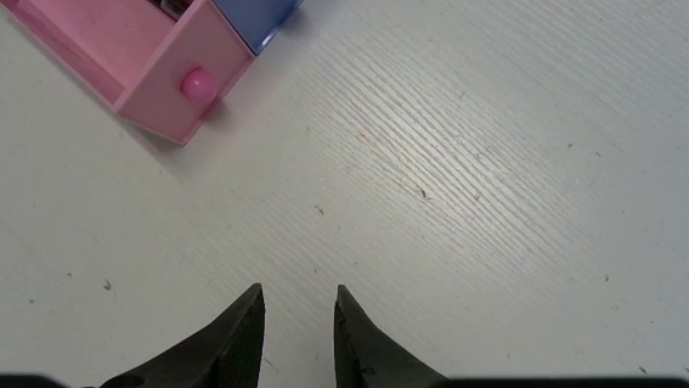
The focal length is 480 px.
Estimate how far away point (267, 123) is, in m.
0.298
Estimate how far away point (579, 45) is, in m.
0.265
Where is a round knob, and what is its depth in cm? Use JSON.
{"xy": [201, 89], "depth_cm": 26.4}
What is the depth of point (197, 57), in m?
0.255
